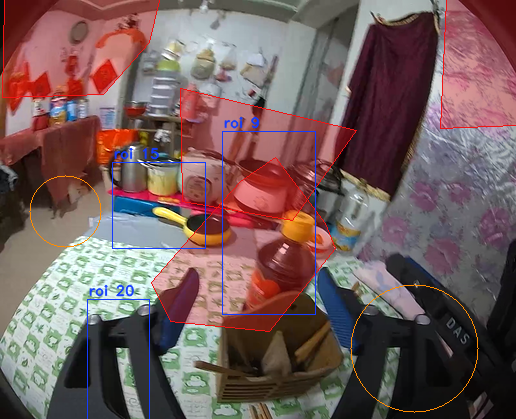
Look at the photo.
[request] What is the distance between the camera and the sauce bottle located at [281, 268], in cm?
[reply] about 21 cm
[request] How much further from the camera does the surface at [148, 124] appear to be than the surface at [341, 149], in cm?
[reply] about 73 cm
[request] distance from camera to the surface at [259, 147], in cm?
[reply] about 211 cm
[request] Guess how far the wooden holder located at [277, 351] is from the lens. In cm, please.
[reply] about 20 cm
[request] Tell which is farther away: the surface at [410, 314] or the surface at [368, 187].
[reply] the surface at [368, 187]
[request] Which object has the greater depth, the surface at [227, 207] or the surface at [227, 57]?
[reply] the surface at [227, 57]
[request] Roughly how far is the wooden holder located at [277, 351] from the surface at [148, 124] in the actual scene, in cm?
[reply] about 219 cm
